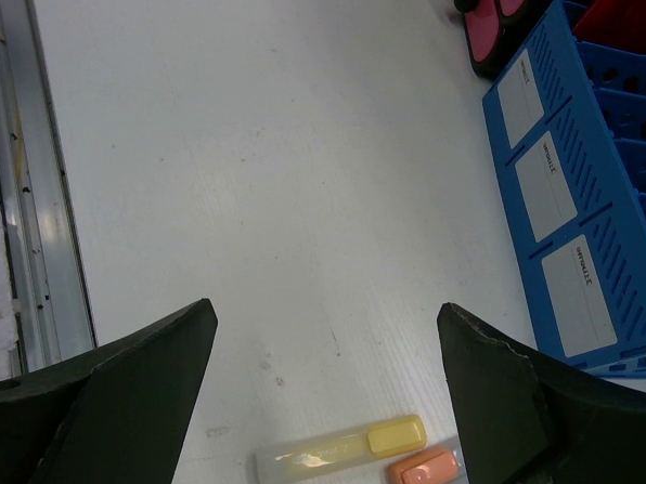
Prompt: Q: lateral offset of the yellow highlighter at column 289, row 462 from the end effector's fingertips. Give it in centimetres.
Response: 2.9 left

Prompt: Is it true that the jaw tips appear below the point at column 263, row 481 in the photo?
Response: no

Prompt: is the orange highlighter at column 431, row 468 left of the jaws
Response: no

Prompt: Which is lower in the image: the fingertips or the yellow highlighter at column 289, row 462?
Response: the yellow highlighter at column 289, row 462

